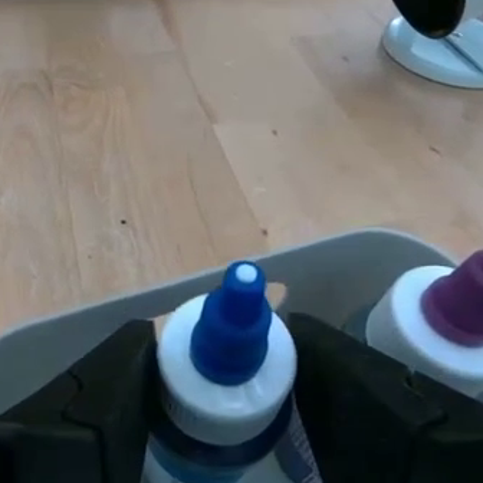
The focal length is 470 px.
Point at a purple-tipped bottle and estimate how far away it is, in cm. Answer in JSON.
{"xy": [470, 314], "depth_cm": 8.7}
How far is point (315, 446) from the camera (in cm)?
9.1
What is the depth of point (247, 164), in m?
0.275
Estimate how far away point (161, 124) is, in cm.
29.3
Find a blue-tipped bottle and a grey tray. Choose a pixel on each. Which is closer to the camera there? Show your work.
Blue-tipped bottle: pixel (229, 348), depth ~ 8.1 cm
Grey tray: pixel (26, 355), depth ~ 11.1 cm
Compare the depths: 8.1 < 11.1
Closer: blue-tipped bottle
